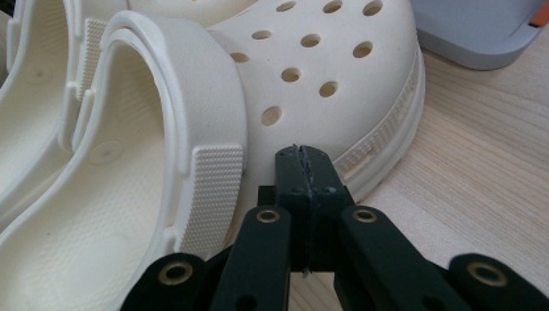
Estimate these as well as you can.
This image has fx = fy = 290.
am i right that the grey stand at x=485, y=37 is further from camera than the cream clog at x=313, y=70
Yes

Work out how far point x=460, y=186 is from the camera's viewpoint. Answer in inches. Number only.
5.7

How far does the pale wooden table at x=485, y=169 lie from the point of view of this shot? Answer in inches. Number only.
5.7

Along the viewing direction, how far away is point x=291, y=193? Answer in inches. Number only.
3.1

